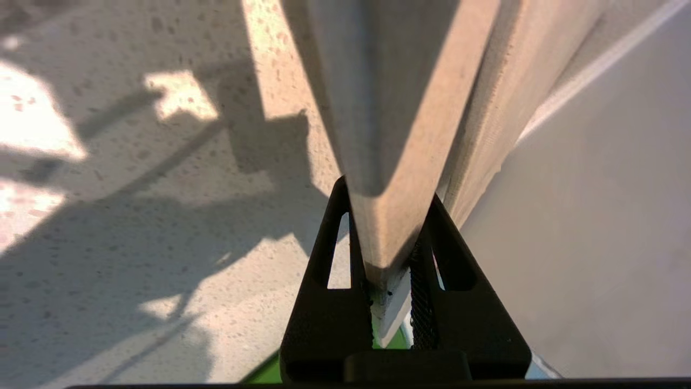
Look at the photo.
Range to pixel (176, 252)? Give it in centimetres. Digits only. -> 19
pixel (36, 271) further than 6.9 centimetres from cam
(yes/no) -> Yes
Can you tell me whether pixel (186, 310) or pixel (60, 67) is closer to the camera? -> pixel (60, 67)
Hey, which is nearer the camera, pixel (225, 326) or pixel (88, 164)? -> pixel (88, 164)
